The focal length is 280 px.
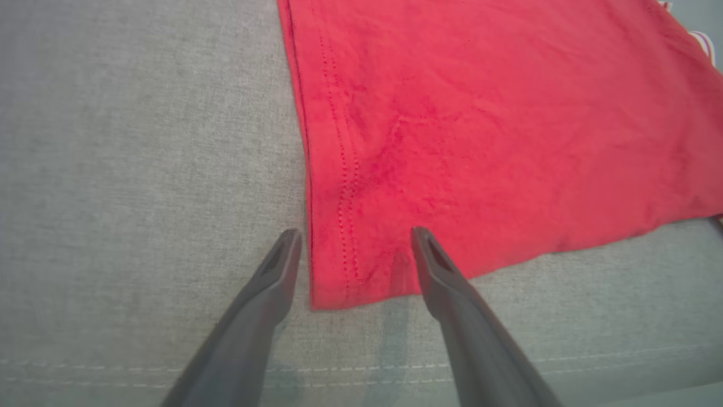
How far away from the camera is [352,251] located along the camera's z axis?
0.107 meters

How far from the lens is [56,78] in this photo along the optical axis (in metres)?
0.105

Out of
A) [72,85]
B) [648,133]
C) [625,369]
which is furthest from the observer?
[648,133]

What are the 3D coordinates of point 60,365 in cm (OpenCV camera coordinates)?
(-9.8, 4.8, 8.4)

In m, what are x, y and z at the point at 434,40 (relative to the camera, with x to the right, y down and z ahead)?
(0.041, -0.099, 0.151)

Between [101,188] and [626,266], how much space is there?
24.9 centimetres

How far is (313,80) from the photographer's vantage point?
0.127 meters

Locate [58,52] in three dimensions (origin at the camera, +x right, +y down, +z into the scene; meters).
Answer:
(-0.129, -0.071, 0.109)

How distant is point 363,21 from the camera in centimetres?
14.3

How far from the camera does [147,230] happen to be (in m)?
0.099

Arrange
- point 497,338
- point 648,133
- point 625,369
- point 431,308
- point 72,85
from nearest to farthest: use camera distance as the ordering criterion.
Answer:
1. point 497,338
2. point 431,308
3. point 72,85
4. point 625,369
5. point 648,133

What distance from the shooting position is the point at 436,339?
0.369 feet

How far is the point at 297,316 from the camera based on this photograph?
0.337ft

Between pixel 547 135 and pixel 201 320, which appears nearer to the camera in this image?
pixel 201 320

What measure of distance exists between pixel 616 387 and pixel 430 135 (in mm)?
154

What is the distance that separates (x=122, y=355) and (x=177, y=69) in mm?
115

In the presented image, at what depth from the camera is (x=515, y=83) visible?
15.6 centimetres

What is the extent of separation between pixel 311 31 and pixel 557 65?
15.2 centimetres

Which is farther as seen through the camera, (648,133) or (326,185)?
(648,133)

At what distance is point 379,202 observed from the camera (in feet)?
0.383

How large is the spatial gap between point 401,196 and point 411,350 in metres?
0.063

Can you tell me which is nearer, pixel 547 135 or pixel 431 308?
pixel 431 308

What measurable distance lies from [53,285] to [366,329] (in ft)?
0.361
